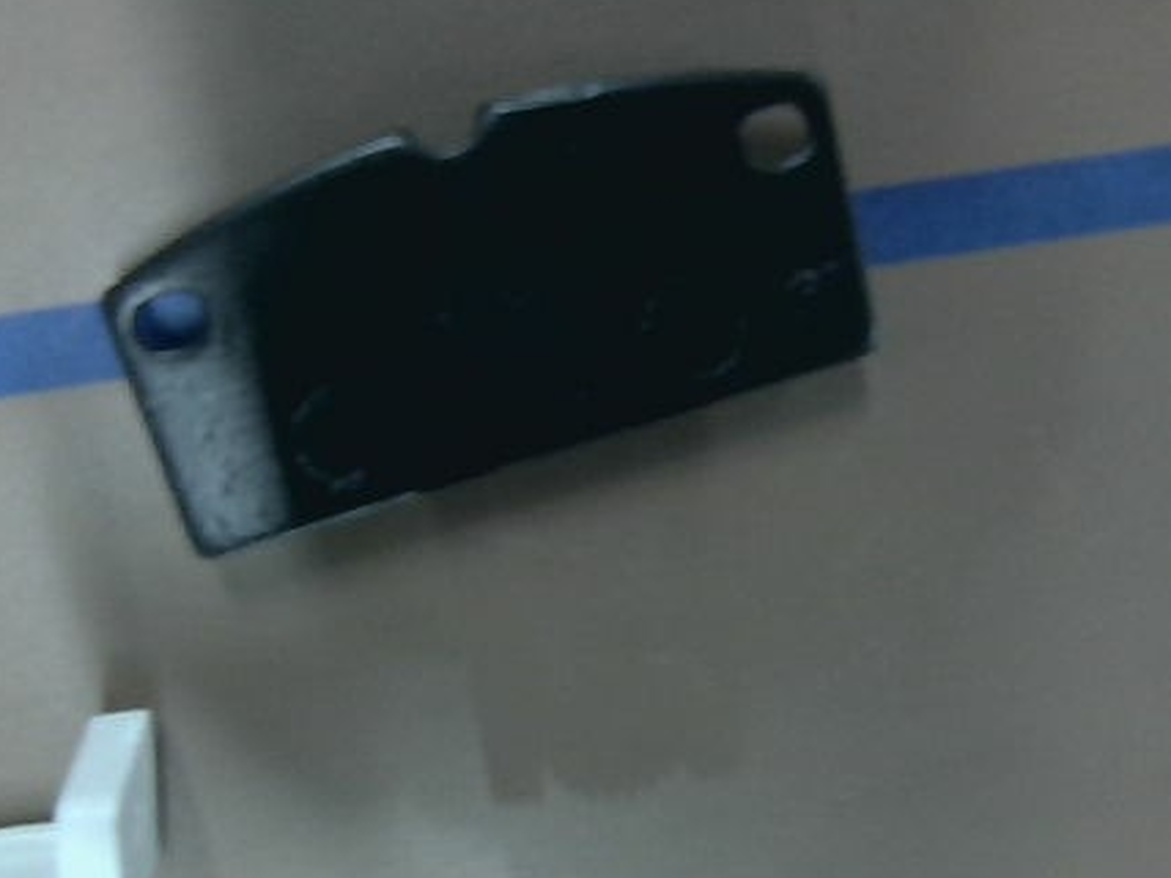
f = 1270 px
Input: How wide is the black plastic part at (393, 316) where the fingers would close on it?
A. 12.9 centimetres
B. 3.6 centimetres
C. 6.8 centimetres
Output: B
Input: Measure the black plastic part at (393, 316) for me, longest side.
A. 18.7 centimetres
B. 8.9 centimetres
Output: B
